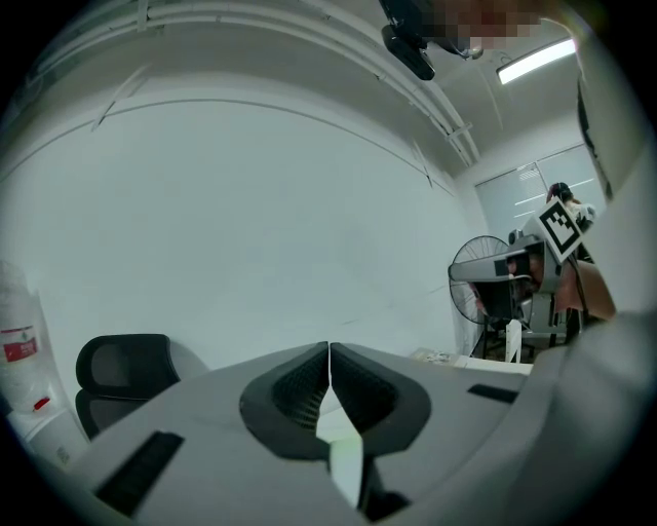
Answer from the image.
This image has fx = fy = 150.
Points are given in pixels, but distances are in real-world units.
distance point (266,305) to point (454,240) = 1.771m
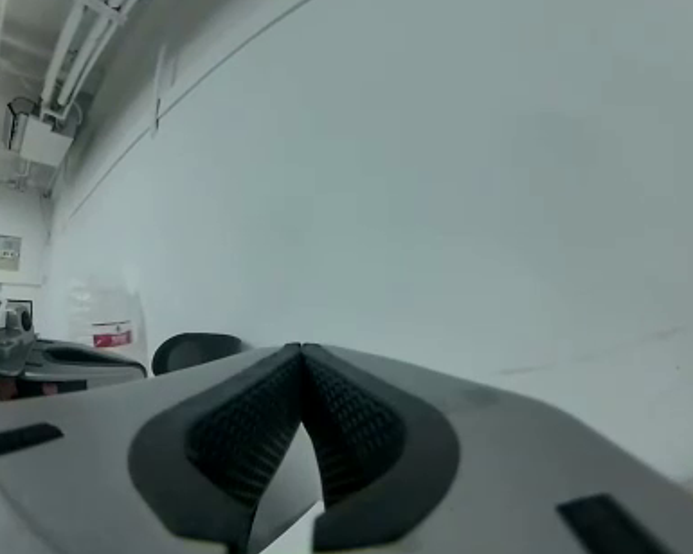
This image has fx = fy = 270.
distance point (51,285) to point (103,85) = 2.785m
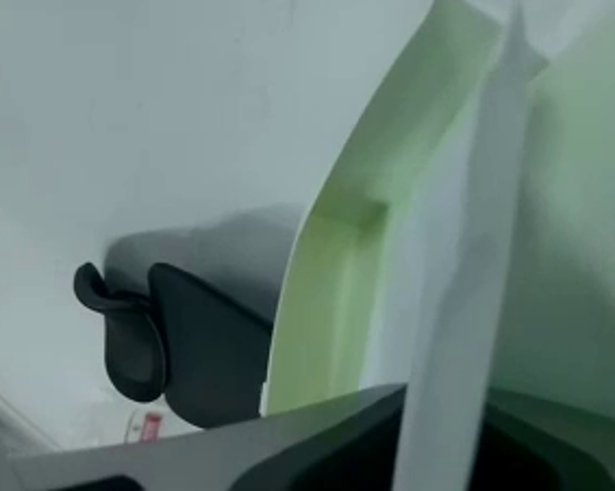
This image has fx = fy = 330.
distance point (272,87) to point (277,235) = 0.229m
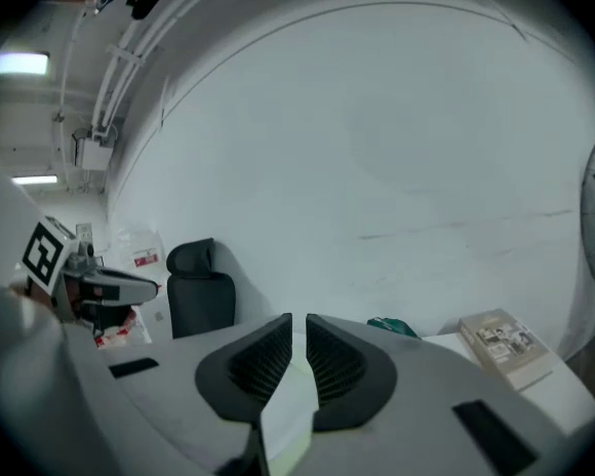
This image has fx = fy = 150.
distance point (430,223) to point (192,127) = 1.178m
